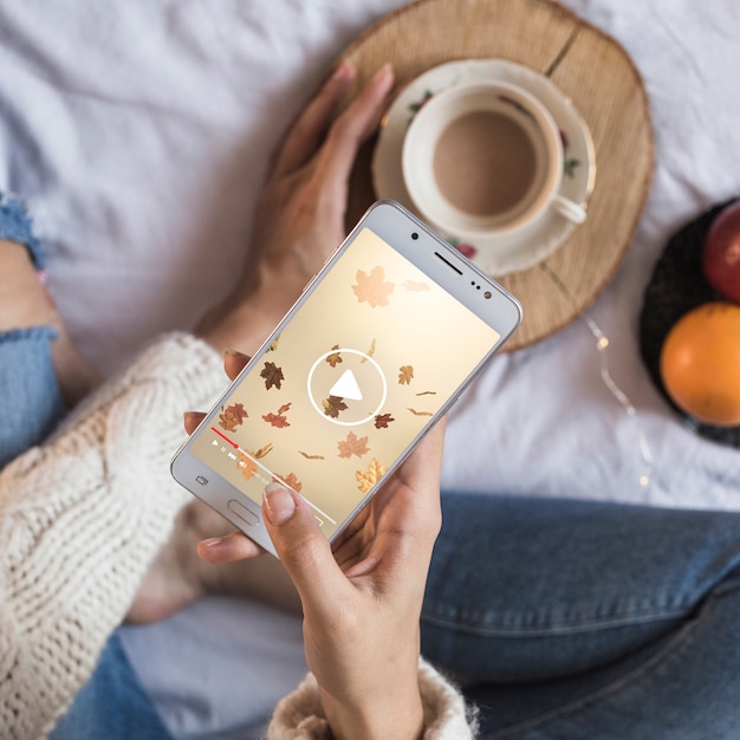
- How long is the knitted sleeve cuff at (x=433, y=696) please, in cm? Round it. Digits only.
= 10
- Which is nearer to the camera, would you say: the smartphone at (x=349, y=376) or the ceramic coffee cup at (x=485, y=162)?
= smartphone
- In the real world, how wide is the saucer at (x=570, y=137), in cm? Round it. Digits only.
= 12
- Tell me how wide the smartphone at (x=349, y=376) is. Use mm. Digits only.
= 85
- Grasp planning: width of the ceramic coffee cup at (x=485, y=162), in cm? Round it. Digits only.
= 9
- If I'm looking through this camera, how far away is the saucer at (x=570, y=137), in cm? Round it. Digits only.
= 66
